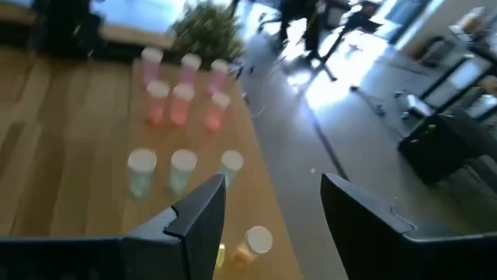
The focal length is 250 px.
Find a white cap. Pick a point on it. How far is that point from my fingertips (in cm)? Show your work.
Where the fingertips would meet: at (277, 183), depth: about 10.9 cm
White cap: at (259, 236), depth: about 24.5 cm
Forward = object depth - fingertip depth = 24.5 - 10.9 = 13.6 cm
Right of the fingertips: about -0.4 cm
Down from the fingertips: about 7.6 cm
Straight-line distance = sqrt(forward^2 + right^2 + down^2) = sqrt(13.6^2 + (-0.4)^2 + 7.6^2) = 15.6 cm
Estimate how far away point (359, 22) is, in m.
3.04
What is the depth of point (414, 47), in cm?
460.3
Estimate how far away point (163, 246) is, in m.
0.05
